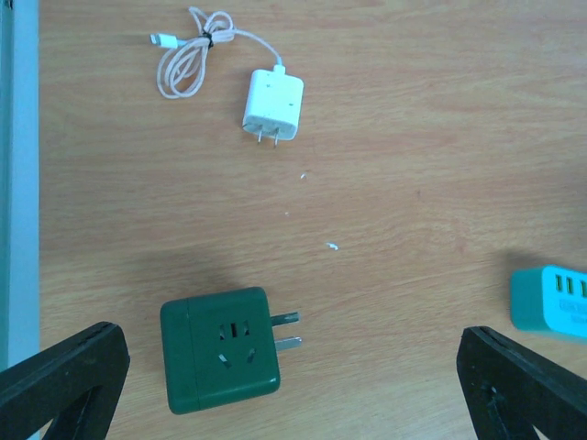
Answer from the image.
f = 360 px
**Question:** What's the camera depth reading for the green adapter plug @ (220, 348) in m? Tell me briefly.
**Answer:** Around 0.185m.

**Question:** What's the camera depth reading for the spot at pixel (281, 242) in m? Tell me briefly.
**Answer:** Around 0.267m.

**Question:** What's the camera depth reading for the spot at pixel (523, 204) in m? Tell me briefly.
**Answer:** Around 0.321m.

**Question:** What's the camera depth reading for the spot at pixel (223, 29) in m? Tell me briefly.
**Answer:** Around 0.301m.

**Question:** What's the camera depth reading for the spot at pixel (540, 77) in m? Tell me briefly.
**Answer:** Around 0.376m.

**Question:** What's the camera depth reading for the spot at pixel (95, 80) in m? Tell me briefly.
**Answer:** Around 0.278m.

